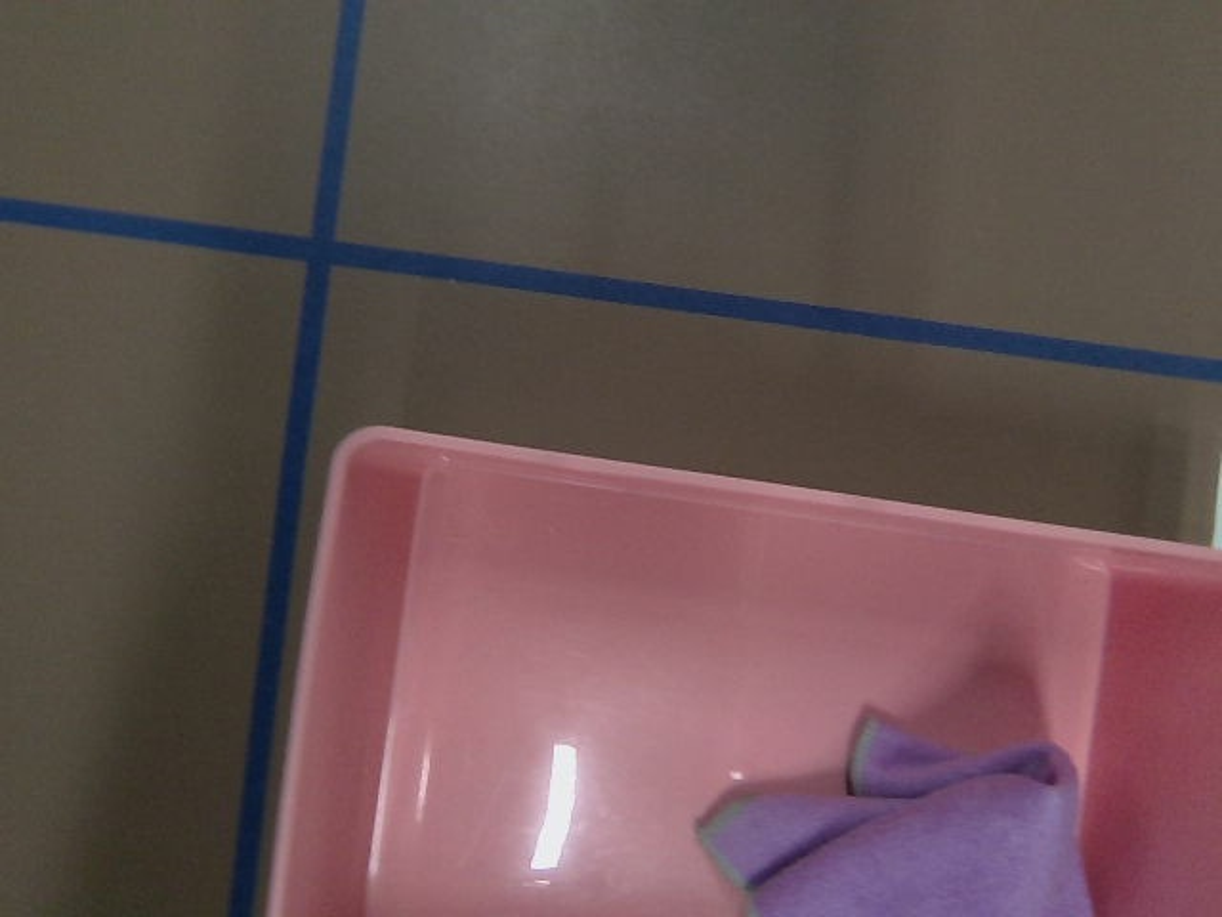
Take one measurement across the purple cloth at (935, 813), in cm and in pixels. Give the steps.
Physical span: about 14.3 cm
Endpoints: (707, 813), (1079, 813)
Apparent span = 1079 - 707 = 372 px
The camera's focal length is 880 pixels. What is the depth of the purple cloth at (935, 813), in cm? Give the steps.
Depth = focal length * physical span / apparent span = 880 * 14.3 / 372 = 33.8 cm
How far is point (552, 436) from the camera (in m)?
0.381
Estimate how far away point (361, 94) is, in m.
0.380
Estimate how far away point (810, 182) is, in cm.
38.6
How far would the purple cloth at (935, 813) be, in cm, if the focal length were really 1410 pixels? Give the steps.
Depth = focal length * physical span / apparent span = 1410 * 14.3 / 372 = 54.2 cm
